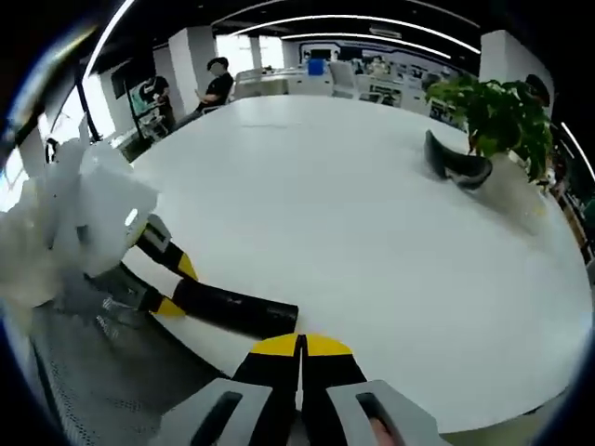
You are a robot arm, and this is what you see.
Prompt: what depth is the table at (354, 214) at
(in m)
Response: Approximately 0.276 m.

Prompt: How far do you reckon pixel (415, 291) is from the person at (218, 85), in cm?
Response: Best guess: 232.7 cm.

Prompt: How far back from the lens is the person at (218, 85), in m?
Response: Close to 1.476 m.

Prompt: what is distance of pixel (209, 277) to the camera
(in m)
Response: 0.226 m, roughly.

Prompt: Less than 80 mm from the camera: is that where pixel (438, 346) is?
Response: nope

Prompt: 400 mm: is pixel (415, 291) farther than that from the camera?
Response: nope

